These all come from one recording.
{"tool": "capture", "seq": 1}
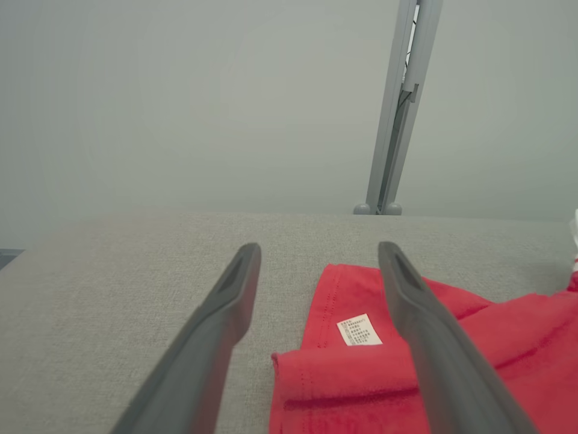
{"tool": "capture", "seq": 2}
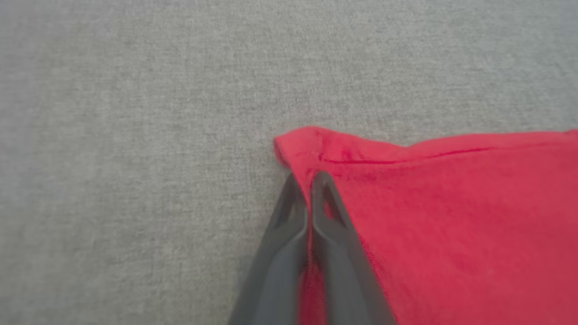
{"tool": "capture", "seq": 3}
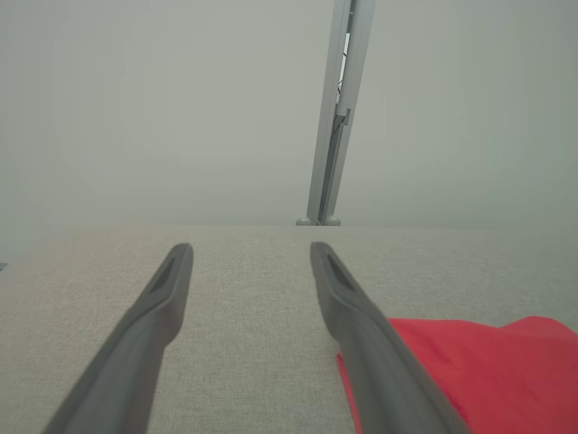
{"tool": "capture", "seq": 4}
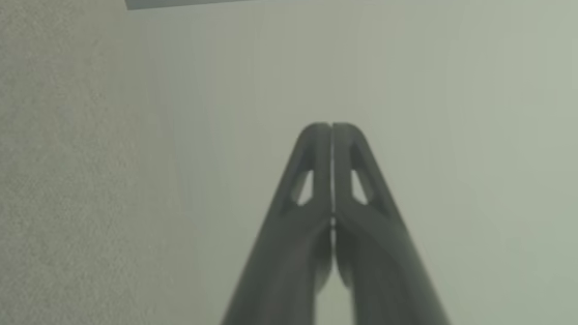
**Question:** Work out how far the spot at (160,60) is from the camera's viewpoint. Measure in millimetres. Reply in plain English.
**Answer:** Roughly 749 mm from the viewpoint.

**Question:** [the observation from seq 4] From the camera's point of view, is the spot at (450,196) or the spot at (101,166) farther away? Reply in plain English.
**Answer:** The farther one is the spot at (450,196).

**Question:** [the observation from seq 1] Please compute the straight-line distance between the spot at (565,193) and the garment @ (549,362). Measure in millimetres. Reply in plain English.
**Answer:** I'd say 685 mm.

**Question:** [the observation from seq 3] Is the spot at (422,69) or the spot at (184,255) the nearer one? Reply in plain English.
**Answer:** The spot at (184,255) sits closer.

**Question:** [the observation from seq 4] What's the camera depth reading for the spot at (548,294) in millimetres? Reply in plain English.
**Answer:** About 999 mm.

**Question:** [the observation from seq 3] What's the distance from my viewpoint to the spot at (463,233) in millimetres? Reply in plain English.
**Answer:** It's 488 mm away.

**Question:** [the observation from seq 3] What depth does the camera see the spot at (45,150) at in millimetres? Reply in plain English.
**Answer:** 616 mm from the camera.

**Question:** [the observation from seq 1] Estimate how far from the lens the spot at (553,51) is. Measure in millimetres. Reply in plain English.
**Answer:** It's 492 mm away.

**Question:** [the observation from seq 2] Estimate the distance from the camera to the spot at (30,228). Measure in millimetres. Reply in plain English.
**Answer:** Maybe 92 mm.

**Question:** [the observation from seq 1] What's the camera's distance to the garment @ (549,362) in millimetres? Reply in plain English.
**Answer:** Roughly 172 mm.

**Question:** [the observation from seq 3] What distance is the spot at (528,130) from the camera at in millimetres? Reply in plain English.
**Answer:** About 713 mm from the camera.

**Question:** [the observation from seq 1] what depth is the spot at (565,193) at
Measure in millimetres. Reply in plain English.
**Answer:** Close to 624 mm.

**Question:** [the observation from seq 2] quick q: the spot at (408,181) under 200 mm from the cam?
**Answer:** Yes.

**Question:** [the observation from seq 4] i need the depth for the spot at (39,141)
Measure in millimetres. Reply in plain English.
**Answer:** I'd say 241 mm.

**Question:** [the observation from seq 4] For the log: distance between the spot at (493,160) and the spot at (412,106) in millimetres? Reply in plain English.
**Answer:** 179 mm

